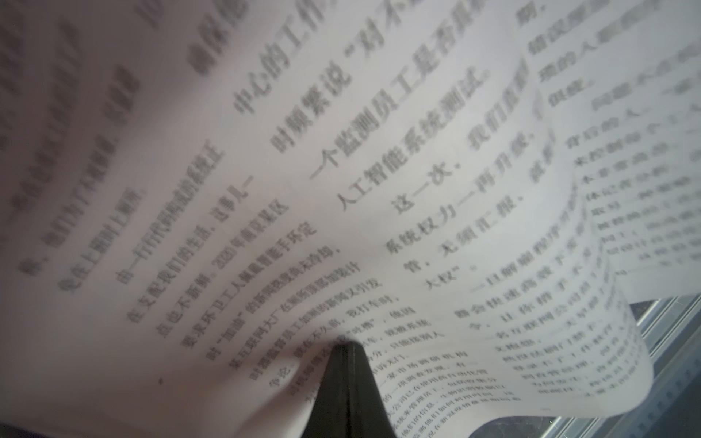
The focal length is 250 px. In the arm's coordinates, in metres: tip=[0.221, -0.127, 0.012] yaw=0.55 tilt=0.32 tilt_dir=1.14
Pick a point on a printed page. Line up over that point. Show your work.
Printed page: at (614, 60)
Going straight down, the gripper lands at: (348, 355)
Error right in the picture ≈ 0.079 m
Error up in the picture ≈ 0.097 m
Picture right, in the arm's axes = (cos(yaw), sin(yaw)) = (cos(0.55), sin(0.55)) = (0.853, 0.523)
Picture up, in the arm's axes = (-sin(yaw), cos(yaw)) = (-0.523, 0.853)
Move = error right · picture right + error up · picture up = 0.079 · (0.853, 0.523) + 0.097 · (-0.523, 0.853) = (0.017, 0.124) m
New position = tip + move = (0.221, -0.127) + (0.017, 0.124) = (0.238, -0.003) m
Length of the move = √(0.017² + 0.124²) = 0.125 m
Lined up to begin with (within 0.02 m)? 0.125 ≥ 0.02, so no
